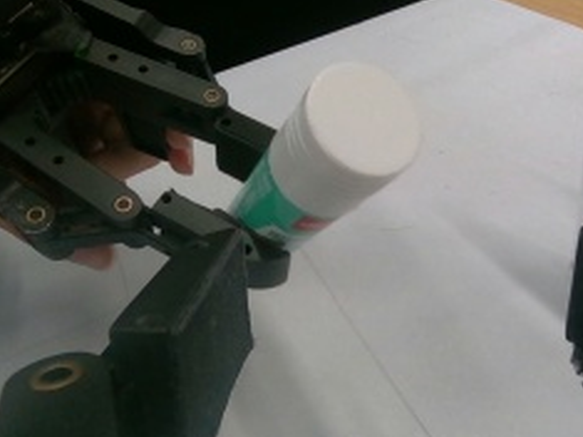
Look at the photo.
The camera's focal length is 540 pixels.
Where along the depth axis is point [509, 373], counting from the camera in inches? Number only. 8.0
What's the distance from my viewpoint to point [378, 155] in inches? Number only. 4.6
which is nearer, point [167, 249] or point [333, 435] point [167, 249]
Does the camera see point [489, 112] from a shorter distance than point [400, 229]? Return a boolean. false
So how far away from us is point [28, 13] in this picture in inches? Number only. 6.9
